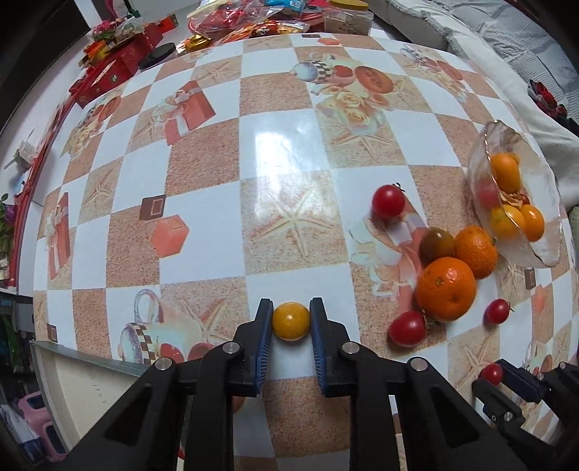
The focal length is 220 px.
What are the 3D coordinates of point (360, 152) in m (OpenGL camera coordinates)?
(0.052, 0.071, -0.151)

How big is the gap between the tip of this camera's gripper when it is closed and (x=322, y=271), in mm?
28

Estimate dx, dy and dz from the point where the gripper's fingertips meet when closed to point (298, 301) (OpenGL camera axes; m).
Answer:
(0.004, 0.003, 0.002)

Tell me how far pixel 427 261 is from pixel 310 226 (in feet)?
0.268

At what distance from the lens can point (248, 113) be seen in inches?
6.47

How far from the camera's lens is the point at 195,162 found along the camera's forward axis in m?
0.155

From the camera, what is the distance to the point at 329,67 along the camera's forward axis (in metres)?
0.179

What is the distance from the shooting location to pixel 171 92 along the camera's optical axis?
18.4cm

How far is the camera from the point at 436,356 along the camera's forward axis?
0.114 metres

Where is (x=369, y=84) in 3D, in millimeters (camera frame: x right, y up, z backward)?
(79, 164, -171)

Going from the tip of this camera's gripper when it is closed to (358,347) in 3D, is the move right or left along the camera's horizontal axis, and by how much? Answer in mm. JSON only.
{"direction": "right", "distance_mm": 26}

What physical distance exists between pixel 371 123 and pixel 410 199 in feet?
0.245

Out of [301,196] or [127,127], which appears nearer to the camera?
[301,196]

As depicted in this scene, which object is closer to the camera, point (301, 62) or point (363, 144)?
point (363, 144)

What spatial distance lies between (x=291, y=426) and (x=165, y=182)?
0.198 m

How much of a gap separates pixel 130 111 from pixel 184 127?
11.8 centimetres

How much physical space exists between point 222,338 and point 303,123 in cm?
16.7

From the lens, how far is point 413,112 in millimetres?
162

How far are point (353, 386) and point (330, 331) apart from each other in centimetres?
3.0

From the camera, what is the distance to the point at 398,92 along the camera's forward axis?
0.554 feet

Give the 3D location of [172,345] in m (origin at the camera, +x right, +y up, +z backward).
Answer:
(-0.080, -0.065, -0.124)

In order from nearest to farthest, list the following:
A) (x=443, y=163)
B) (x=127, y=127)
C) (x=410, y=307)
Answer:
(x=410, y=307), (x=443, y=163), (x=127, y=127)

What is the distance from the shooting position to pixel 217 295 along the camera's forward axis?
0.429ft

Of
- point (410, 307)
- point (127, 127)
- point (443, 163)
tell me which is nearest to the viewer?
point (410, 307)

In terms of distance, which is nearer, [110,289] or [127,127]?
[110,289]

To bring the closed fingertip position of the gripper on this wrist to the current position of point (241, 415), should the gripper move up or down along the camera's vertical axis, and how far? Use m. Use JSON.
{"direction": "down", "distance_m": 0.073}

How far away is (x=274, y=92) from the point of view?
0.558 feet
